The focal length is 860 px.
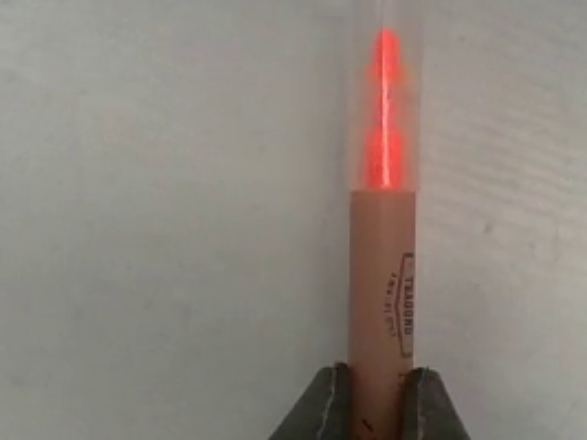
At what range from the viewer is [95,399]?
17.4 cm

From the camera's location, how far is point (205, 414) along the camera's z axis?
0.170m

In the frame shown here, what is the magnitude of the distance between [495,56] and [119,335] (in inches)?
3.60

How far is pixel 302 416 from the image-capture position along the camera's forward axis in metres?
0.117

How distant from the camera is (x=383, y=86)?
0.476ft

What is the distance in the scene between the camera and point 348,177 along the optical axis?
16.9cm

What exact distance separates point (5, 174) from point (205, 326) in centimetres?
5.0

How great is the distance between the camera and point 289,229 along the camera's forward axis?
170mm

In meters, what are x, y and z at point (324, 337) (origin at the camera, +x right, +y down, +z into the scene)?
(0.006, 0.023, 0.167)

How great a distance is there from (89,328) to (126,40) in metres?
0.057

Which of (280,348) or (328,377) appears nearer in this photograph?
(328,377)

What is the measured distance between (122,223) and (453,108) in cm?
6.9

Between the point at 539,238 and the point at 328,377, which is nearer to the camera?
the point at 328,377

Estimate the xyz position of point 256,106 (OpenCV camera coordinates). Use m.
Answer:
(-0.007, -0.022, 0.173)

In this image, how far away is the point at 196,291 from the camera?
0.566 ft

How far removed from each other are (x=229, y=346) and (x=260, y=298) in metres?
0.011

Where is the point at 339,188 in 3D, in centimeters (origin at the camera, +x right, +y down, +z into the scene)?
(0.9, -0.6, 16.9)

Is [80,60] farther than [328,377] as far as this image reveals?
Yes

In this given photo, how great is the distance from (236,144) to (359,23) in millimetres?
34

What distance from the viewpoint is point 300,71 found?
173mm

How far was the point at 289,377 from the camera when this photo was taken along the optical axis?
0.168 meters
